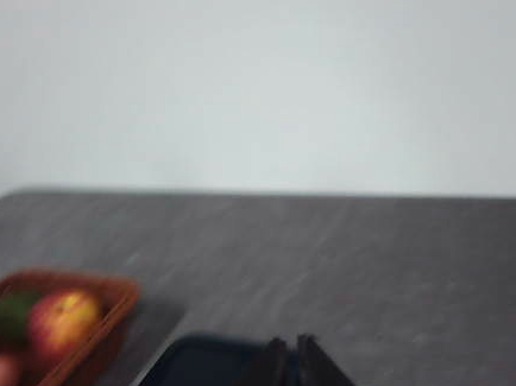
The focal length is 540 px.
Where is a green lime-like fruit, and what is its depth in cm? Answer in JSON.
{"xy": [8, 316], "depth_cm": 56.4}
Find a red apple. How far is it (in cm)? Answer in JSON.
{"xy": [63, 317], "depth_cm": 51.5}
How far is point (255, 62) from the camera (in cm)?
72.9
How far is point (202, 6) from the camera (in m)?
0.716
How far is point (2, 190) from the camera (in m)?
1.089
